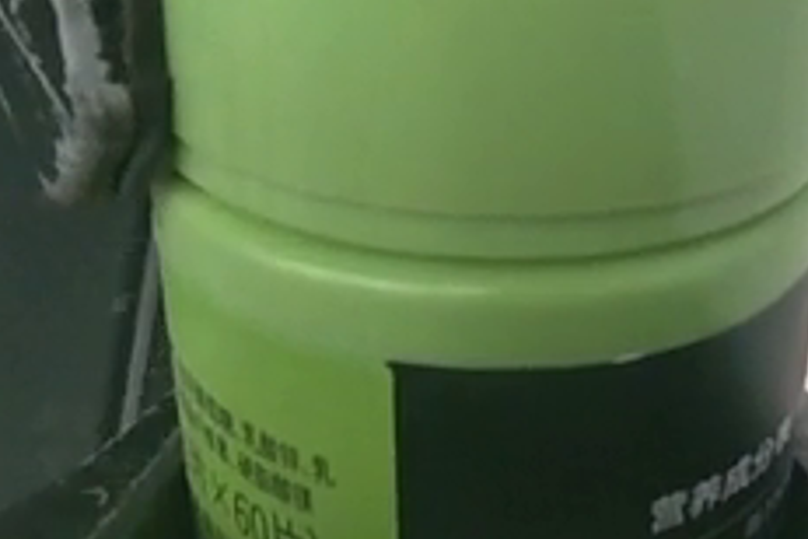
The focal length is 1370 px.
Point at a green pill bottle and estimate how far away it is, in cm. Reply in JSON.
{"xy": [512, 36], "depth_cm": 7.5}
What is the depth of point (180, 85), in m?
0.08
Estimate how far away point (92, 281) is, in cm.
39.0
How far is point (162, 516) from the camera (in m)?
0.10
